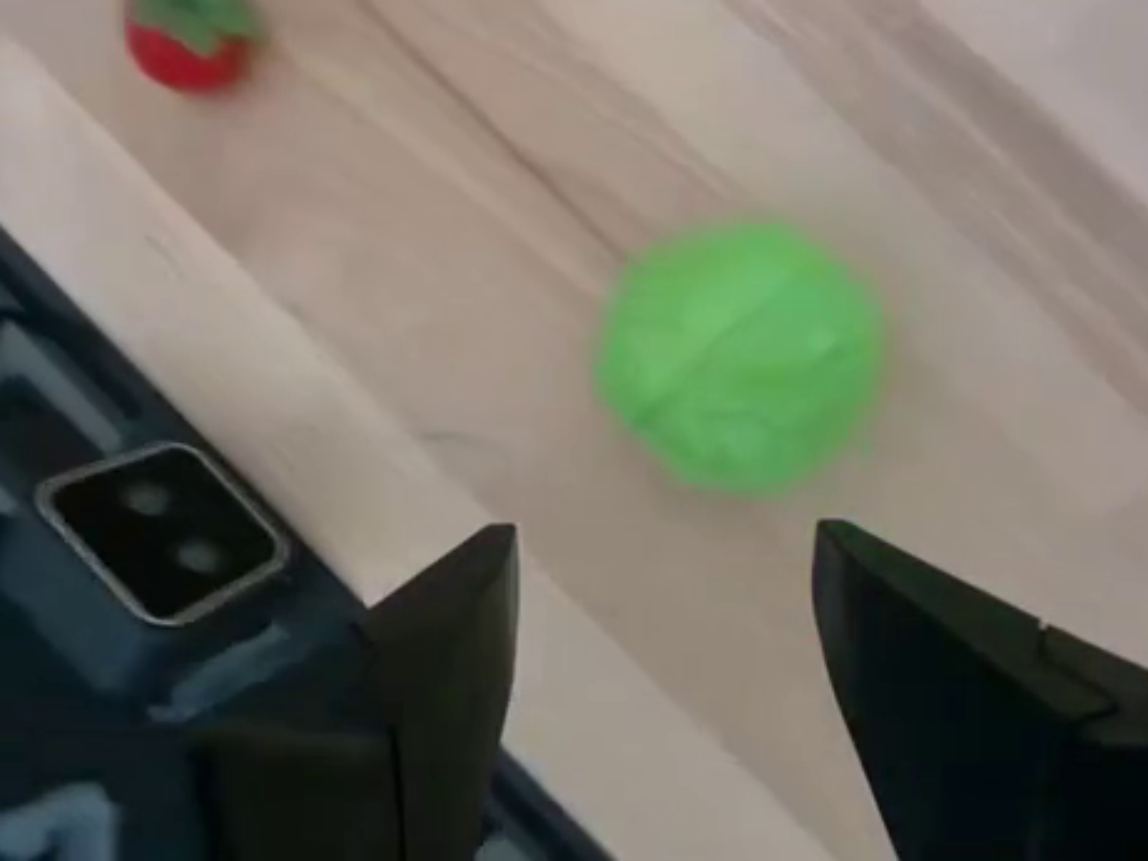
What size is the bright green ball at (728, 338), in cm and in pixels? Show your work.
True span ≈ 4.7 cm
Opposite edges: (645, 255), (837, 447)
Apparent span = √((837 − 645)² + (447 − 255)²) = 272 px
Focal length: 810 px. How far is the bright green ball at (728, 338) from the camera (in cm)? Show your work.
Depth = focal length × true span / apparent span = 810 × 4.7 / 272 = 14.0 cm
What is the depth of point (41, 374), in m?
0.219
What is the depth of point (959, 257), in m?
0.155
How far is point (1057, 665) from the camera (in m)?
0.066
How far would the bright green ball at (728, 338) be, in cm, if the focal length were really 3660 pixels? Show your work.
Depth = focal length × true span / apparent span = 3660 × 4.7 / 272 = 63.2 cm
